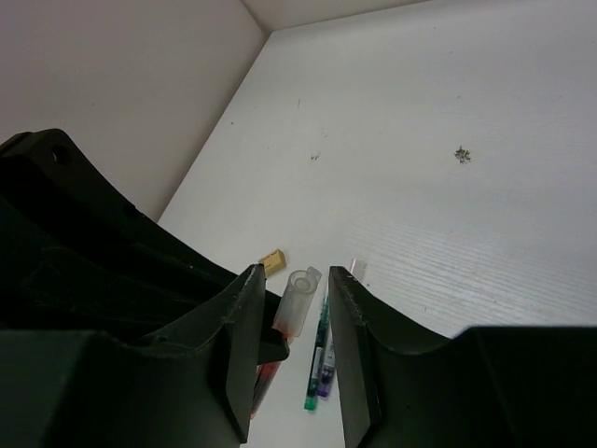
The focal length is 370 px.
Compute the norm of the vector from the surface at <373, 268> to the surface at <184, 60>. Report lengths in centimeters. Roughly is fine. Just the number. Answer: 53
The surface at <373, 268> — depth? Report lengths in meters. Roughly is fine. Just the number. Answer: 0.38
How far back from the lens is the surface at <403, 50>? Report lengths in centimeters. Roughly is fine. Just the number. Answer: 51
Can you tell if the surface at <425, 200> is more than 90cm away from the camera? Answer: Nope
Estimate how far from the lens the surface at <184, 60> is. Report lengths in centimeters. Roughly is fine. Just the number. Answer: 67
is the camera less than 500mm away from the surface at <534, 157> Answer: Yep
